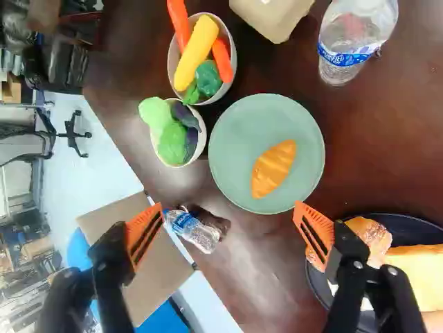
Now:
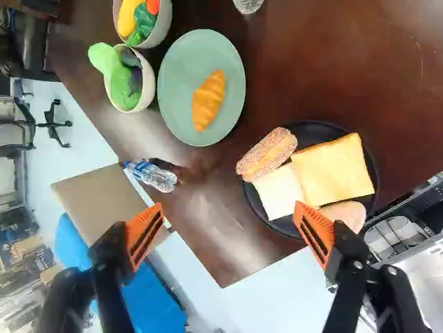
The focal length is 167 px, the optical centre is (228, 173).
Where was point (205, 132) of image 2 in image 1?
[263, 200]
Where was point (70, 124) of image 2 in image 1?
[89, 135]
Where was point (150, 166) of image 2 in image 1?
[192, 220]
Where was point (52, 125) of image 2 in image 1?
[72, 136]
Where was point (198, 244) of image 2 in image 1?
[238, 309]
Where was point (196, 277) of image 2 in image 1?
[207, 301]
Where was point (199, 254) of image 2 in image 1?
[238, 320]
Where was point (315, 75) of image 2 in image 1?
[417, 166]
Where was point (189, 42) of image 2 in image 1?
[255, 106]
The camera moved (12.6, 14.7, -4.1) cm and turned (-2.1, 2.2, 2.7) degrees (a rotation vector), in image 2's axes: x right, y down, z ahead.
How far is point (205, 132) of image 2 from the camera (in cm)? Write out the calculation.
Same point in image 1: (263, 200)
Lens distortion: small
Corrected for the turn = (263, 200) rotated by (2.1, -2.2, -2.7) degrees = (257, 192)
Disparity in y = 192 − 132 = 60 px
Pixels from centre = 192 − 173 = 19 px
Depth = (focal length × move down − pixels from centre × move ahead) ÷ disparity = (167 × 14.7 − 19 × (-4.1)) ÷ 60 = (2454.9 − (-77.9)) ÷ 60 = 2532.8 ÷ 60 = 42.2 cm
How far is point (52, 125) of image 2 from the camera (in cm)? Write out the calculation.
Same point in image 1: (72, 136)
Lens distortion: too large to triangulate
Estimated depth ≈ 208.4 cm
